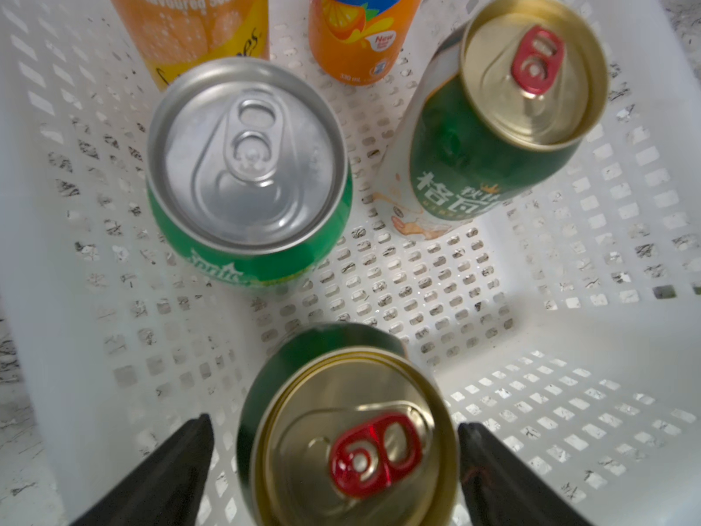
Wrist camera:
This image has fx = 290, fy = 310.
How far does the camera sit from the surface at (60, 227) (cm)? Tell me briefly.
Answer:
Depth: 8.9 centimetres.
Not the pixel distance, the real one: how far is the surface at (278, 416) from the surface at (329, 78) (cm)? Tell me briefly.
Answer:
Just about 21.7 centimetres.
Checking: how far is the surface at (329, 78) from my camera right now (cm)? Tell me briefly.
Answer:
That's 21.7 centimetres.
